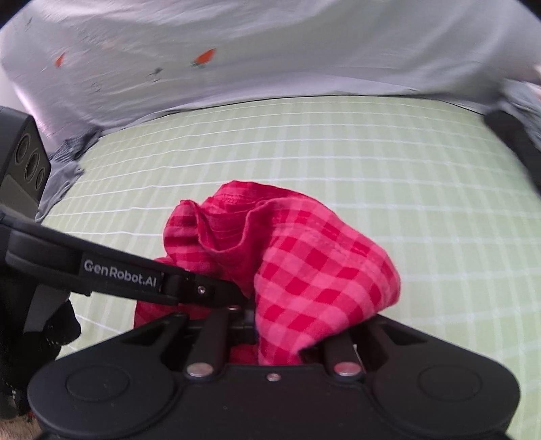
[request] How much distance separates the camera from the spot at (471, 272) in cm? Number only.
[reply] 22.6
[request] i need the depth for the spot at (410, 415)
(in cm) Number only.
[reply] 3.6
[request] The spot at (417, 252) and the spot at (337, 127): which one is nearer to the camera?
[reply] spot at (417, 252)
[request] What's the camera's distance to the spot at (208, 175) in cm? Number only.
[reply] 38.0
[request] For the log: distance between the spot at (471, 272) and the spot at (408, 384) in cm? Number only.
[reply] 26.6
[request] closer one? the spot at (156, 79) / the spot at (408, 384)
[reply] spot at (408, 384)
